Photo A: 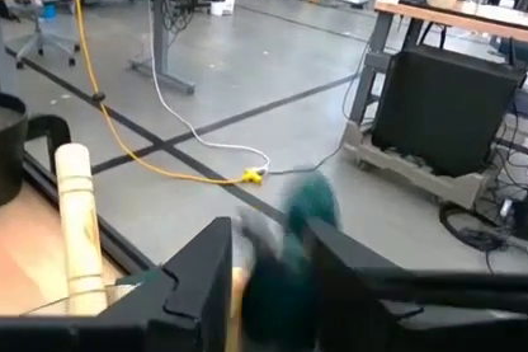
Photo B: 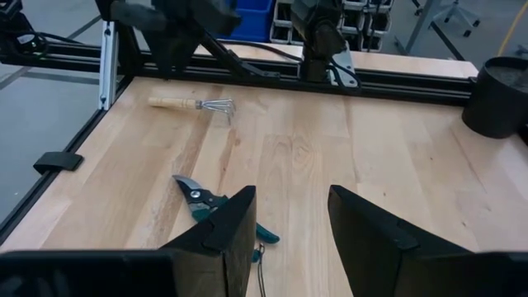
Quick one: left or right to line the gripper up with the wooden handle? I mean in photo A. Left.
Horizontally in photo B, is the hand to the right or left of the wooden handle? Right.
